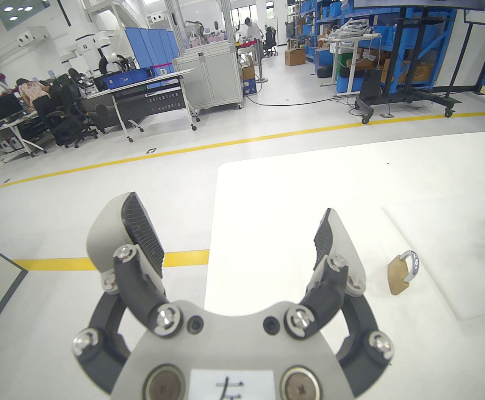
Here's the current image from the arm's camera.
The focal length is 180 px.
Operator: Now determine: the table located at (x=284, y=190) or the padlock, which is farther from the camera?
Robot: table
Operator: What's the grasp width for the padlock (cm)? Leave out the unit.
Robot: 3
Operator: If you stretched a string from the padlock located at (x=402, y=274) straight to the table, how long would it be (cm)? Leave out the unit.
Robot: 25
